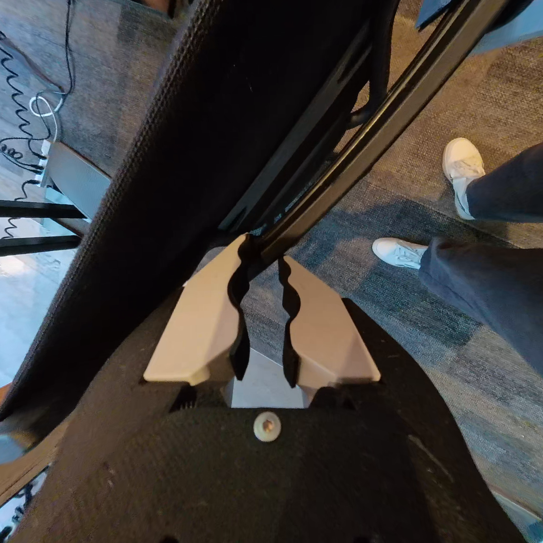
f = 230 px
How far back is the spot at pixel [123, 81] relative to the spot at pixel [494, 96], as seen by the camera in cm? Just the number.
33.8
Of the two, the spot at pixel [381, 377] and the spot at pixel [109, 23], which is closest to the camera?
spot at pixel [381, 377]
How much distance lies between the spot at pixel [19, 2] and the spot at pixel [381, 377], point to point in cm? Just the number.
221.3
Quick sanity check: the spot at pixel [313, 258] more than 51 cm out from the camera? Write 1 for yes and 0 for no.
1
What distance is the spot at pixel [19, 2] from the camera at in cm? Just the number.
116.1
